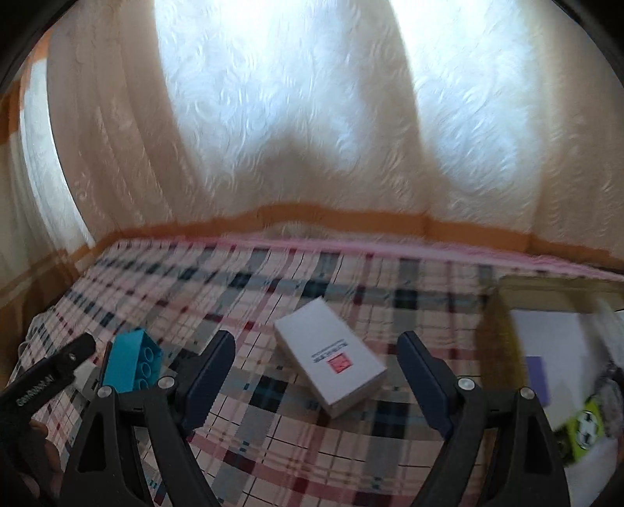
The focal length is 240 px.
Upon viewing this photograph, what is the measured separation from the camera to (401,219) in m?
0.25

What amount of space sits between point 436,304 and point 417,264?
0.05 meters

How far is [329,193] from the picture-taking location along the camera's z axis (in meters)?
0.26

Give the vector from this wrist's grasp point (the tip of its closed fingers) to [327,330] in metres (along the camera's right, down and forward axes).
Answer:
(0.008, 0.004, 0.025)

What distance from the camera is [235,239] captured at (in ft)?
1.02

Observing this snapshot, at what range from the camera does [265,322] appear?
0.20m

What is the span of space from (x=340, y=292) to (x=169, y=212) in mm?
305

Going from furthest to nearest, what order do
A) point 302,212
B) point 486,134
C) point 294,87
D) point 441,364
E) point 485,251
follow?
point 302,212 > point 485,251 > point 294,87 > point 486,134 > point 441,364

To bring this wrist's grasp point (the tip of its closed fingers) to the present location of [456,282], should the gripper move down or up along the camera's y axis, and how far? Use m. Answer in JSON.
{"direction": "up", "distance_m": 0.023}

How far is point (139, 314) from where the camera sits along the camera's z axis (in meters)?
0.22

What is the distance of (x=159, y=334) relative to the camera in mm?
198

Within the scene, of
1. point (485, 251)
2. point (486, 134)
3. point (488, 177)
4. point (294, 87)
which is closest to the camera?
point (486, 134)

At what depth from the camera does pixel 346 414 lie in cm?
13.0

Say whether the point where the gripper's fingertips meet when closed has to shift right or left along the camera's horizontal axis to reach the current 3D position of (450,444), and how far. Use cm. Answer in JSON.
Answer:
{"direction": "right", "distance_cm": 3.4}

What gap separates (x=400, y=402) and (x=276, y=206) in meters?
0.27

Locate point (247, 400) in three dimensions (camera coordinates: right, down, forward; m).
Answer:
(-0.046, 0.091, 0.143)

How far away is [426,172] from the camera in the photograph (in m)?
0.21

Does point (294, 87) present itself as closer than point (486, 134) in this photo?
No

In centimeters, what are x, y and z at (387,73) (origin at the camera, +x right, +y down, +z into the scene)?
(6.1, -16.4, 14.4)

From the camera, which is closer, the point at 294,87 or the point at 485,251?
the point at 294,87

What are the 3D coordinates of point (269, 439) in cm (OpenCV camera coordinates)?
(-2.8, 10.6, 12.0)

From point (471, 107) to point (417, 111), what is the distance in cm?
5.3

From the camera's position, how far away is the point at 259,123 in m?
0.24

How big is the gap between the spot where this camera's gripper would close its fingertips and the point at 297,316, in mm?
42

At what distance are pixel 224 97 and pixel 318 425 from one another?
31.9 cm

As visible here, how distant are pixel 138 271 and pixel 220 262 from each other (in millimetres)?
162

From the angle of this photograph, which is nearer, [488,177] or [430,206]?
[488,177]
